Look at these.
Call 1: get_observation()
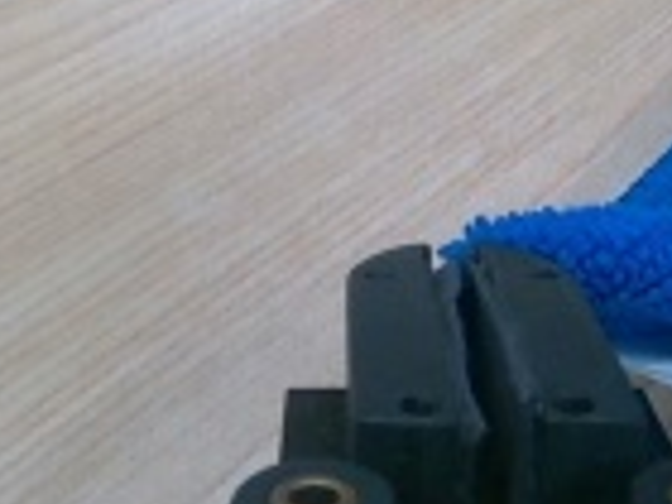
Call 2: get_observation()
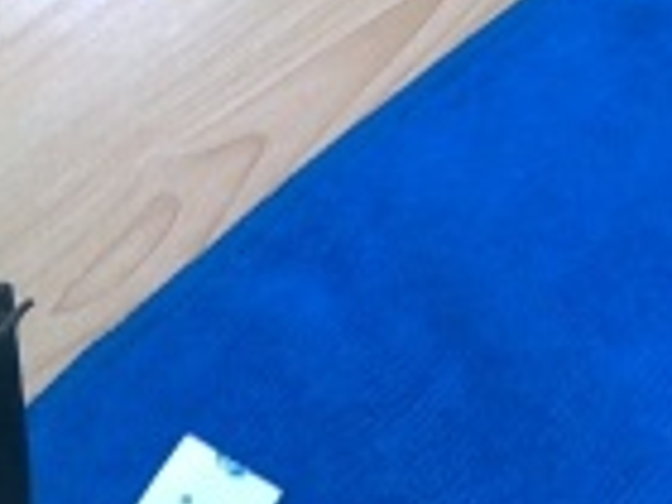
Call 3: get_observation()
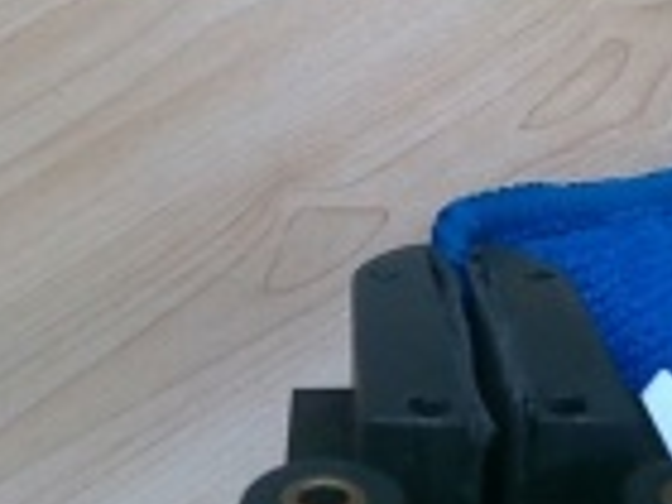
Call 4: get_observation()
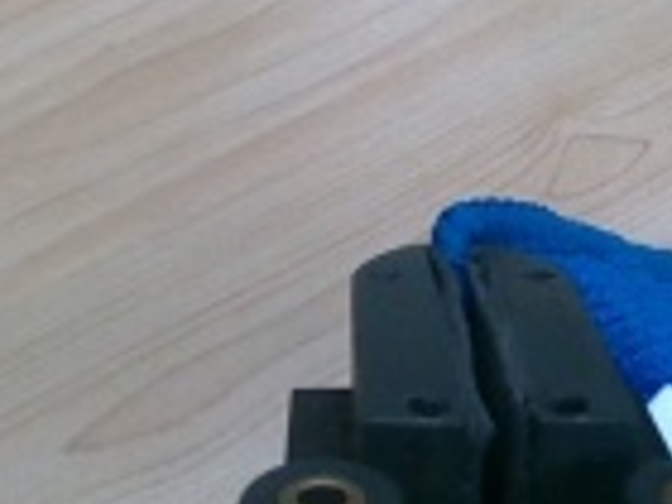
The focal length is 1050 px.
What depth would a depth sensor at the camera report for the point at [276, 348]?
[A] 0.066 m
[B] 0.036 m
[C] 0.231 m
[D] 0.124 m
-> C
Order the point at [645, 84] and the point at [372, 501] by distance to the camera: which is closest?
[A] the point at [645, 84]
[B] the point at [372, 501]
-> B
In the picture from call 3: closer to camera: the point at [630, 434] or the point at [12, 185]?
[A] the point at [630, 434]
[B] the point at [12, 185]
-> A
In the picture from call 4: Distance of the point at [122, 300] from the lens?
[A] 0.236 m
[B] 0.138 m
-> A
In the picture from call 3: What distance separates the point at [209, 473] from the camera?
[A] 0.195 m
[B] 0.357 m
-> A
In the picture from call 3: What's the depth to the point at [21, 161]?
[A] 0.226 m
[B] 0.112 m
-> A
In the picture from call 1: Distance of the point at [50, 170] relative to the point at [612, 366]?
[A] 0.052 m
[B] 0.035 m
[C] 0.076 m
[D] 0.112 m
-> D
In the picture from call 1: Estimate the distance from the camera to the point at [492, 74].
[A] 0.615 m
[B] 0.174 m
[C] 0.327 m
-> B
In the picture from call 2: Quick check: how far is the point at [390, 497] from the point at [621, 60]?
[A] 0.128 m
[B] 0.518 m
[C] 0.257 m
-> A
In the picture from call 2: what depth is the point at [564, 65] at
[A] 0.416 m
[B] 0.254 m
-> B
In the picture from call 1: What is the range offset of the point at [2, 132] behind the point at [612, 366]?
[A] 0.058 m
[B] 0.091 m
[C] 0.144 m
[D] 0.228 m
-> B
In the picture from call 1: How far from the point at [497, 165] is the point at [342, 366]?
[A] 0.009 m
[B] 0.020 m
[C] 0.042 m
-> C
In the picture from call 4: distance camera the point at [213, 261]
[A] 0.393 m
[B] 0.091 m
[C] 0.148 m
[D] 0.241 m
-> D
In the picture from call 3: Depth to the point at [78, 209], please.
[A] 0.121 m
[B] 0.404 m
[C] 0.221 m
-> C
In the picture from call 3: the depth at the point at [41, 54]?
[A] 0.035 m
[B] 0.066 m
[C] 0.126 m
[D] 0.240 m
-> D
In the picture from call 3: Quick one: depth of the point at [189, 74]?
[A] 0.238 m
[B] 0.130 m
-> A
